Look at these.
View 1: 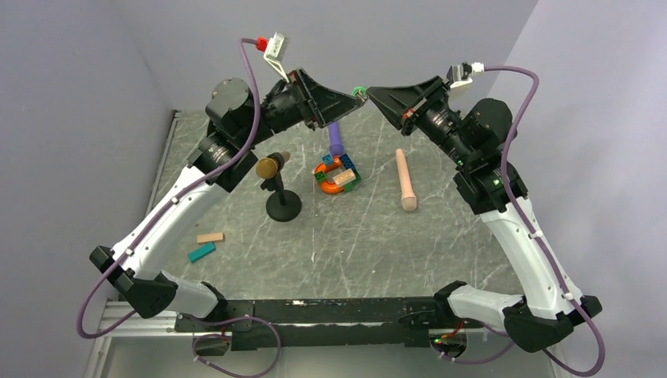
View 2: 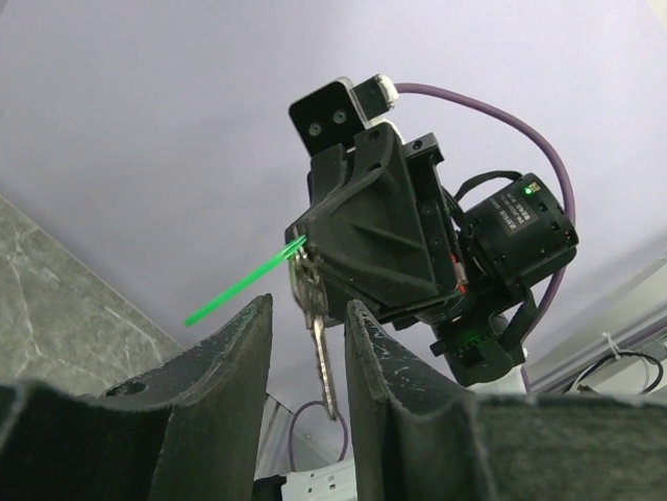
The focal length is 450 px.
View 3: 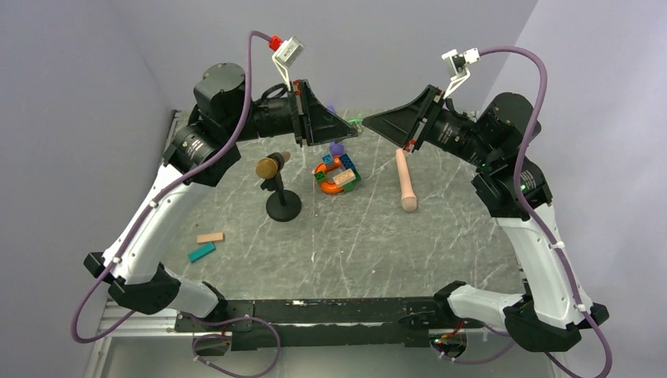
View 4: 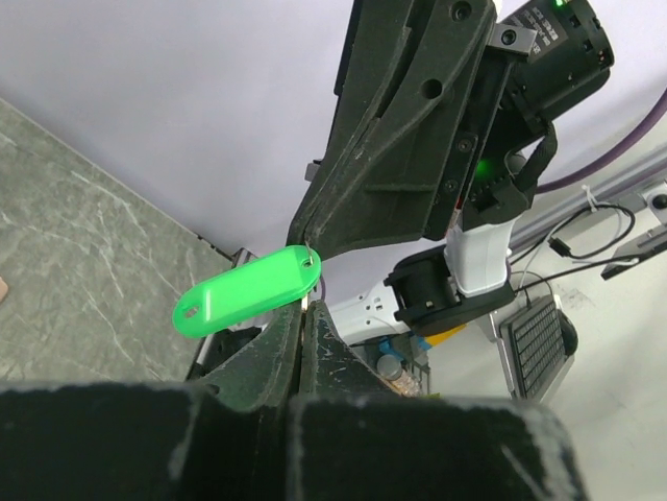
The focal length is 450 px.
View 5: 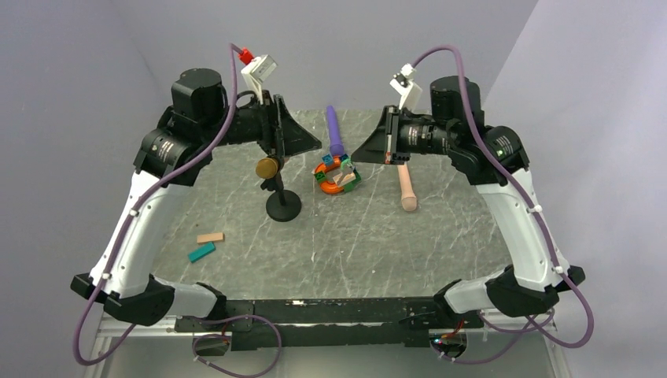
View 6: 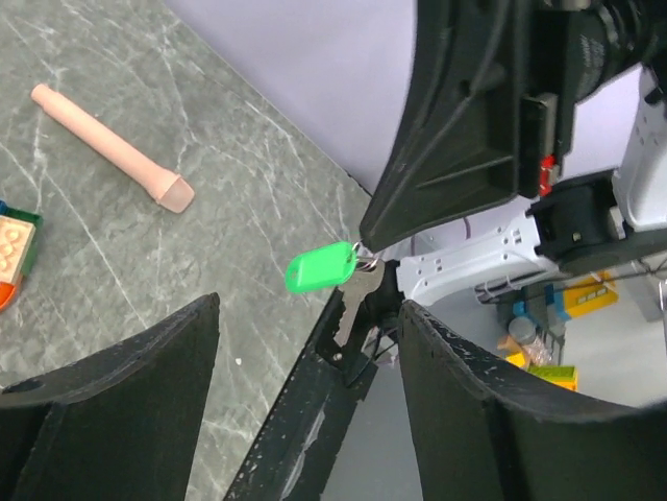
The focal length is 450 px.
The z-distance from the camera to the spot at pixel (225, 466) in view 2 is 77mm.
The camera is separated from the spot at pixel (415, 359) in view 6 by 119mm.
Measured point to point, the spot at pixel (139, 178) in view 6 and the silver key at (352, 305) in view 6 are 358mm apart.
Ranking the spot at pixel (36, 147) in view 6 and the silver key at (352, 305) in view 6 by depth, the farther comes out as the silver key at (352, 305) in view 6.
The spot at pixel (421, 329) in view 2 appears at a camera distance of 770mm.
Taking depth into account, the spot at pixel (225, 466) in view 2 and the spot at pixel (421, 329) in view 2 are 719mm apart.
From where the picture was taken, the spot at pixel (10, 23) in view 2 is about 664mm away.
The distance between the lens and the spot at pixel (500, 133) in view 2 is 678mm.
